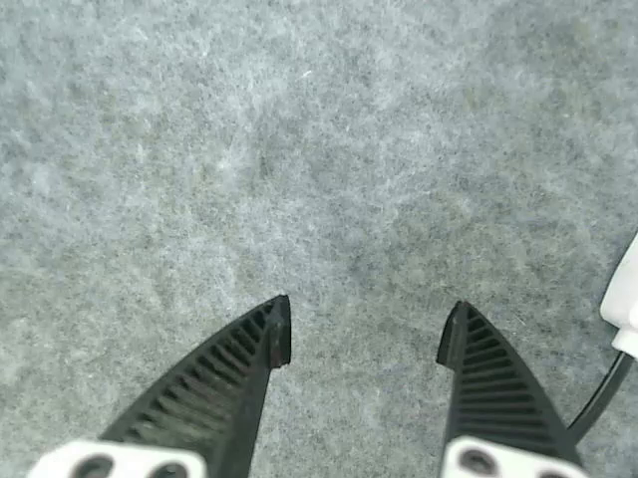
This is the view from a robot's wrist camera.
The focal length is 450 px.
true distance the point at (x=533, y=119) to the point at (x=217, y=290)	13.0 cm.
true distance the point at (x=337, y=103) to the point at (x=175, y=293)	8.9 cm.
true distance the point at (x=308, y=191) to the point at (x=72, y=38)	9.8 cm.
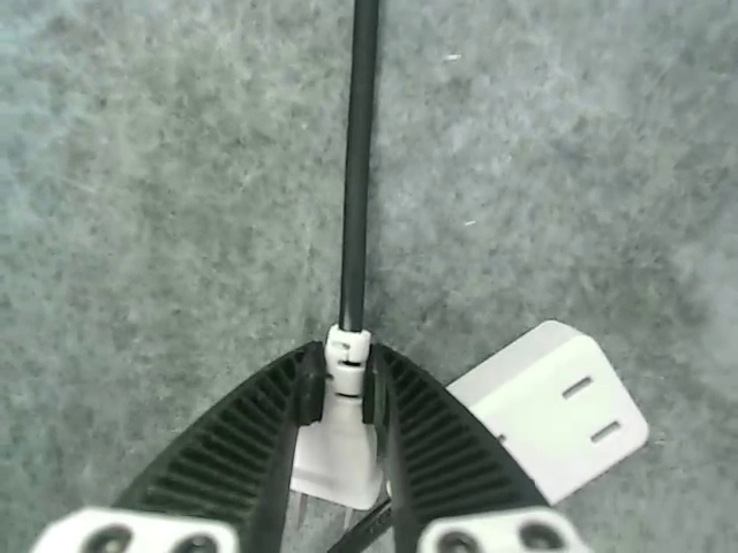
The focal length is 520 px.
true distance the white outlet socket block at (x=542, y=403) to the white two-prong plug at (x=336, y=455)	4.7 cm.
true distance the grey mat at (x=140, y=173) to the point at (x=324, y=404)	6.6 cm.
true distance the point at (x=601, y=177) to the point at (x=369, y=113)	5.3 cm.
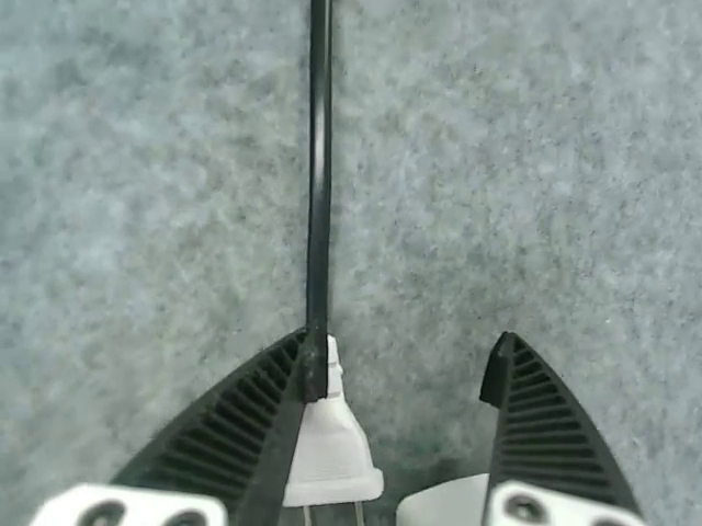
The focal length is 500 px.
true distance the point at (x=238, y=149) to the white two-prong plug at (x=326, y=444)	7.1 cm.
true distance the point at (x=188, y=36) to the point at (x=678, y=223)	14.7 cm.
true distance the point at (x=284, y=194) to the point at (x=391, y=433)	6.7 cm.
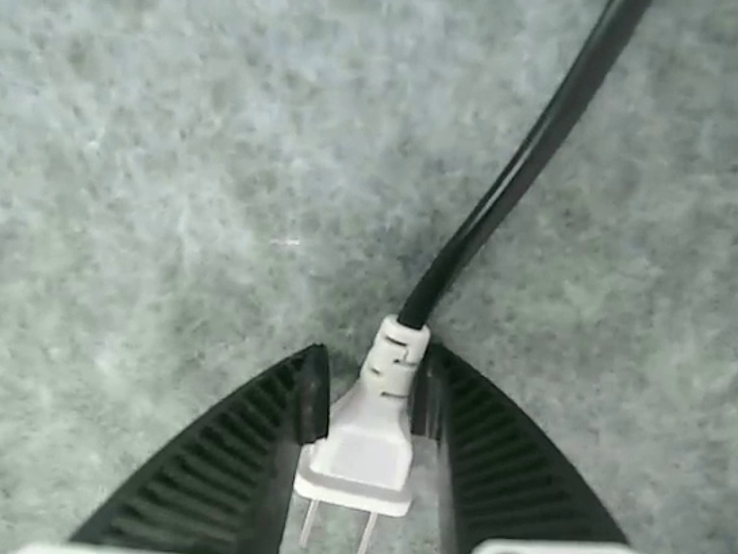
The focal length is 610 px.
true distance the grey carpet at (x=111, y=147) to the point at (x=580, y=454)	11.1 cm.
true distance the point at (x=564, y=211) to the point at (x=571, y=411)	4.4 cm.
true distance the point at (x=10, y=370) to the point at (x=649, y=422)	13.1 cm.
